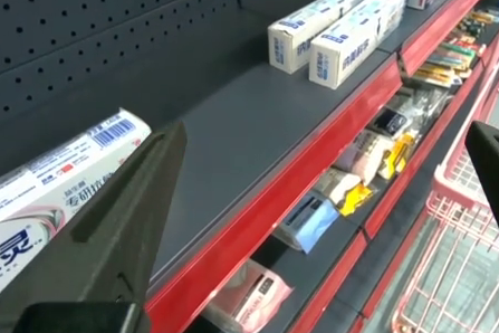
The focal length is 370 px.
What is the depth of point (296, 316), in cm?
66.7
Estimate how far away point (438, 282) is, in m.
1.21
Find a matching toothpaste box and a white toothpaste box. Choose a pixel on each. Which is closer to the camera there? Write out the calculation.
Matching toothpaste box: pixel (313, 216), depth ≈ 75.9 cm
White toothpaste box: pixel (293, 31), depth ≈ 43.4 cm
Comparison: 43.4 < 75.9
Closer: white toothpaste box
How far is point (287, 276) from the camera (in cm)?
71.5
